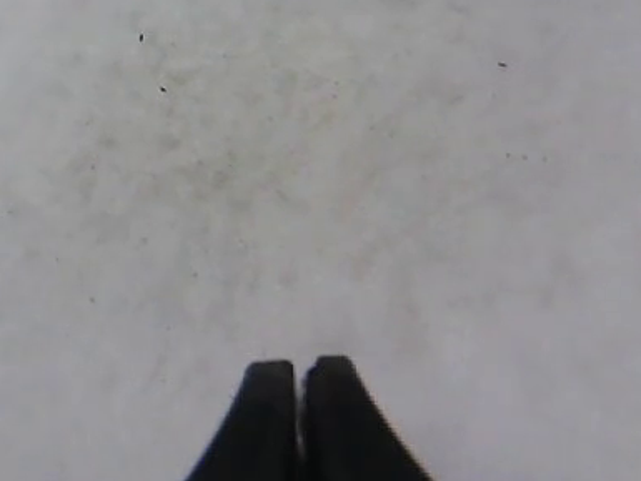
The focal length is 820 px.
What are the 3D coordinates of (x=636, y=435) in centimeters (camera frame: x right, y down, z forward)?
(8.3, 5.0, 22.3)

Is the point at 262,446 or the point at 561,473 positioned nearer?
the point at 262,446

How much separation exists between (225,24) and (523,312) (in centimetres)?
18.1

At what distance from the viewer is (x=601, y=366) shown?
233 mm

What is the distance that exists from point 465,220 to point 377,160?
41 mm

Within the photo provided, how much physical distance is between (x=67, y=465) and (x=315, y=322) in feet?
0.330

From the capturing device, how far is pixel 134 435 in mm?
283

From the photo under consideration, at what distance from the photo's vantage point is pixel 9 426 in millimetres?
304

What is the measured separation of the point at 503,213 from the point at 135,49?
0.624 ft

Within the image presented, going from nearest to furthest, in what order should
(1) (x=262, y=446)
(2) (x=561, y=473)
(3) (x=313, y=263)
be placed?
(1) (x=262, y=446) < (2) (x=561, y=473) < (3) (x=313, y=263)

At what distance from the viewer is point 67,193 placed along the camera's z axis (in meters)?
0.342

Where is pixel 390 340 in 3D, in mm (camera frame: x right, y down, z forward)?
(22, 31, 260)

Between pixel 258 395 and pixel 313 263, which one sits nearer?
pixel 258 395

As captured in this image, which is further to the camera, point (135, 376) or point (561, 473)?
point (135, 376)

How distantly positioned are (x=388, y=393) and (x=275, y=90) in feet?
0.428

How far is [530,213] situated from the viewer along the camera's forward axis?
259mm

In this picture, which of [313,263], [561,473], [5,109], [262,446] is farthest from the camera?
[5,109]

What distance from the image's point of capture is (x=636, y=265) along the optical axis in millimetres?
240

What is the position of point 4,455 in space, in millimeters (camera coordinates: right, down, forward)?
(-114, 77, 300)

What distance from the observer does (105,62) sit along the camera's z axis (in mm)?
365

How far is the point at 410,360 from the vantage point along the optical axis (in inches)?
10.05

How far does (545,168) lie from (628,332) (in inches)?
2.26

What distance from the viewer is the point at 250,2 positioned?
0.345m
